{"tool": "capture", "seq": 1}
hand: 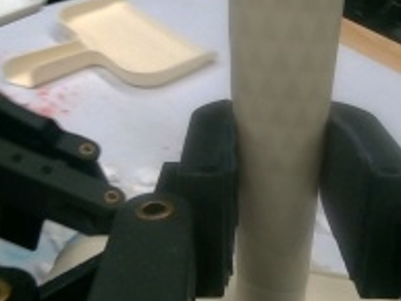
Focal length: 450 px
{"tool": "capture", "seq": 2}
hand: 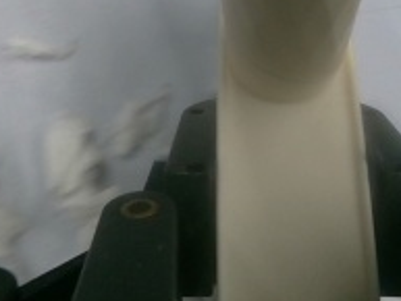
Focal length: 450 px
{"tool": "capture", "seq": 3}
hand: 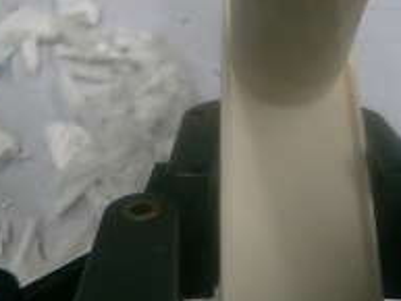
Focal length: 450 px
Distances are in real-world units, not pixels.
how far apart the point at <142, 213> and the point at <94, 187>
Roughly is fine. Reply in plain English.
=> Around 4 inches, point to point.
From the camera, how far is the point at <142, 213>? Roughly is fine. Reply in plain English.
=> The camera is 3 inches from the point at <142, 213>.
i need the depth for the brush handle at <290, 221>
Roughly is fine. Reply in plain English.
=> I'd say 3 inches.
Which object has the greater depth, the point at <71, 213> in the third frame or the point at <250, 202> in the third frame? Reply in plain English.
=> The point at <71, 213> in the third frame is further.
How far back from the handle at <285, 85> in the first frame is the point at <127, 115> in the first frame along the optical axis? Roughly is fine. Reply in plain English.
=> Depth difference is 13 inches.
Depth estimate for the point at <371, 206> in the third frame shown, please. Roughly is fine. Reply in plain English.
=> 3 inches or so.
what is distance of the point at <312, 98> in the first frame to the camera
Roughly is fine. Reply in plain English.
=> Somewhere near 3 inches.
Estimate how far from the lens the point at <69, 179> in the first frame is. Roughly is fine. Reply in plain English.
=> 6 inches or so.
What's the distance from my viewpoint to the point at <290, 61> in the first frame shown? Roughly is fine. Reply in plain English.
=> That's 3 inches.
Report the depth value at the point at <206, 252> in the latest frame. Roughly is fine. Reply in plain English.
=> It's 3 inches away.
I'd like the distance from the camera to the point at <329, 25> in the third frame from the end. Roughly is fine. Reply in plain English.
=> That's 3 inches.
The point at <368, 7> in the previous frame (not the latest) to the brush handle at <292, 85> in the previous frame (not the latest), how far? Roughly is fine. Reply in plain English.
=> roughly 5 inches
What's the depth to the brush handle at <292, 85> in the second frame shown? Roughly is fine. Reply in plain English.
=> The camera is 4 inches from the brush handle at <292, 85> in the second frame shown.
